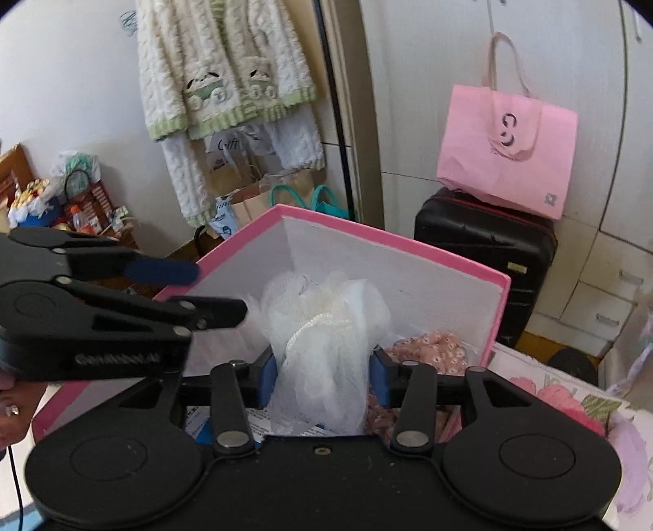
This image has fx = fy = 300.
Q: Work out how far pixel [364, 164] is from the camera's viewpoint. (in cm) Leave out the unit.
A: 110.5
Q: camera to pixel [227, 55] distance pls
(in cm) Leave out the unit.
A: 71.2
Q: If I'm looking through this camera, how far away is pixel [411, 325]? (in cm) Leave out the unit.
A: 25.2
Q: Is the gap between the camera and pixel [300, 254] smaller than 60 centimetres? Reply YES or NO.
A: YES
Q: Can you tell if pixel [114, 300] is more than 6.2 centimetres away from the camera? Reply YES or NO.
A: YES
